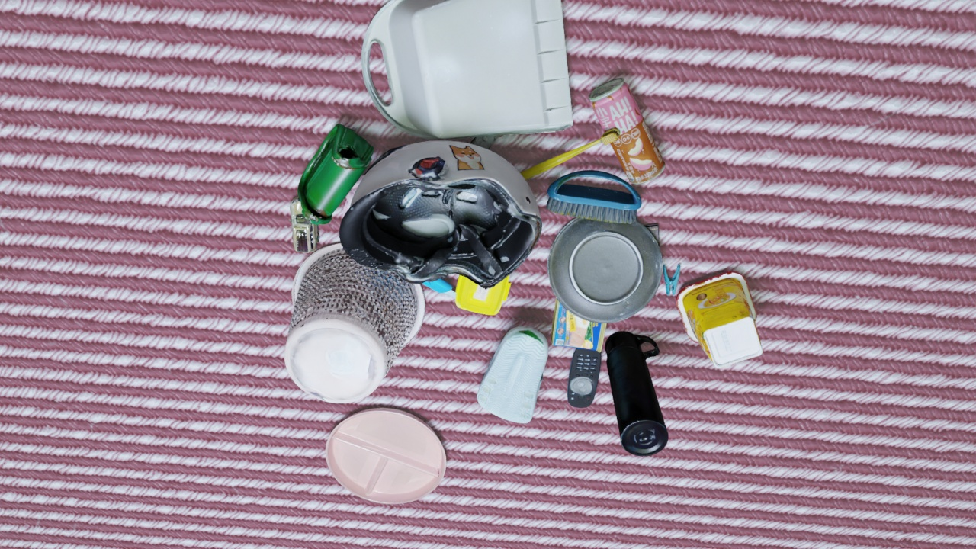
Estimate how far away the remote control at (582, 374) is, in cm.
122.4
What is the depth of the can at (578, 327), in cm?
115.4
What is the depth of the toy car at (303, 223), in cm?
110.8
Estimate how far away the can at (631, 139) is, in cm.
100.4
